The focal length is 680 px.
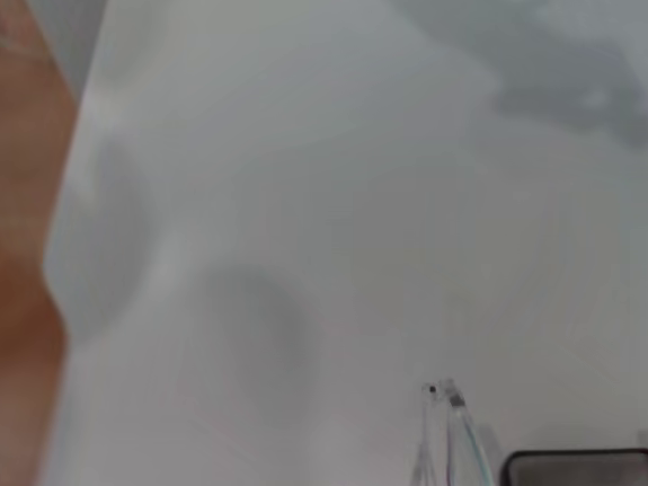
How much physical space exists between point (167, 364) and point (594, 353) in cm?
20.3

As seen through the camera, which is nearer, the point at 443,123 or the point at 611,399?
the point at 611,399

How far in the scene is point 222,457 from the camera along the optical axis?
0.989 ft

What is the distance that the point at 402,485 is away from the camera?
0.294 m

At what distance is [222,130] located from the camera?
402 millimetres

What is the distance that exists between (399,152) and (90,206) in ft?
0.567

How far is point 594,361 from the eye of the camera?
1.058 feet

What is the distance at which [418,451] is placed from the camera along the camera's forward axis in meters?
0.302

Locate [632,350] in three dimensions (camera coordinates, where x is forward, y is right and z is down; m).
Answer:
(0.324, 0.147, 0.051)

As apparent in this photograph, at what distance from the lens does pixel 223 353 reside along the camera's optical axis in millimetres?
327

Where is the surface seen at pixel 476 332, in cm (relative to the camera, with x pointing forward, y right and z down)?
(33.4, 7.5, 4.4)

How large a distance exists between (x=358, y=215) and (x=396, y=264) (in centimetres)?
3.6

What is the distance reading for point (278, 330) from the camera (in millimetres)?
333

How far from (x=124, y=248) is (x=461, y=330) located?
0.176 metres

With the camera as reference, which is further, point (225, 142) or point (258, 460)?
point (225, 142)

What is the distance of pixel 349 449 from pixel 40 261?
7.08 inches

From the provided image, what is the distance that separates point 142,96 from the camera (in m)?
0.409

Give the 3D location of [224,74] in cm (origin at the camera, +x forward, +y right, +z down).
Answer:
(42.5, -6.1, -10.4)

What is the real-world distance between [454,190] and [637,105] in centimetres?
13.4

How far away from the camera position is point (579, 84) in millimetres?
425
